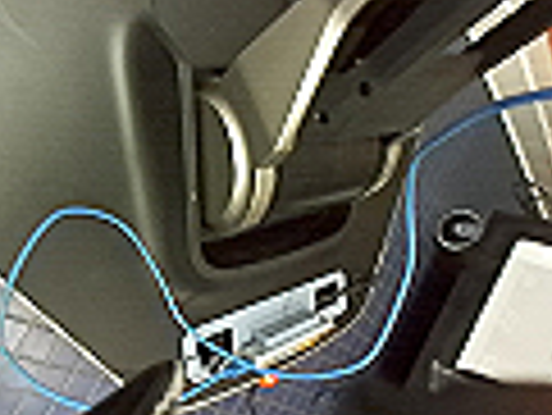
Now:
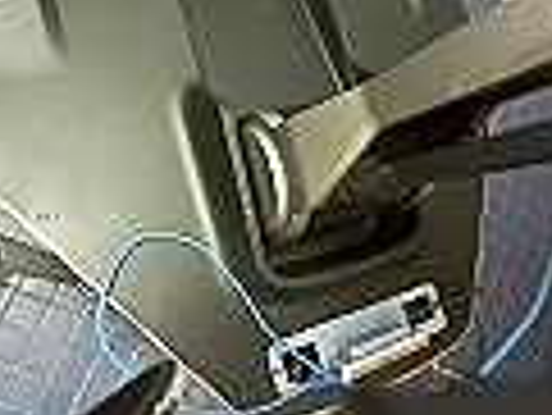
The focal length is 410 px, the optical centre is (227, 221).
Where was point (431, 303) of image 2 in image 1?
[337, 289]
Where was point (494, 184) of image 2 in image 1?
hidden
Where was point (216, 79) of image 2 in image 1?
[167, 9]
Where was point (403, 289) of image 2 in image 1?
[318, 275]
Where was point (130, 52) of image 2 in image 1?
out of view
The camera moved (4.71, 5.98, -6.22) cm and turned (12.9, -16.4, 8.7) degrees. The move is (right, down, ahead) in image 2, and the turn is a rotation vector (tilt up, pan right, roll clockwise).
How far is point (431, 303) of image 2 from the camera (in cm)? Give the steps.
In image 1: (337, 289)
Lens distortion: small
Without the rotation = (337, 289) rotated by (-12.9, 16.4, -8.7) degrees = (510, 375)
Disparity in x = 510 − 431 = 79 px
Pixels from centre = 510 − 227 = 283 px
Depth = (focal length × move right − pixels from centre × move ahead) ÷ disparity = (410 × 4.71 − 283 × (-6.22)) ÷ 79 = (1931.1 − (-1760.26)) ÷ 79 = 3691.36 ÷ 79 = 46.7 cm
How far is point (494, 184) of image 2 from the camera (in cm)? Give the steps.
In image 1: hidden, so can't triangulate
Depth by eye ≈ 98.0 cm
